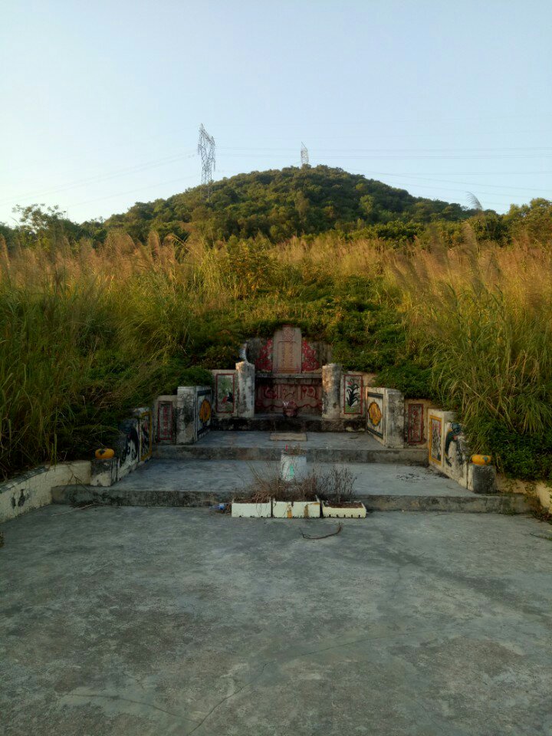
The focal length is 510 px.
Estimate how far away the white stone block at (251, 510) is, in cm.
434.4
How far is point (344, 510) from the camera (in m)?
4.355
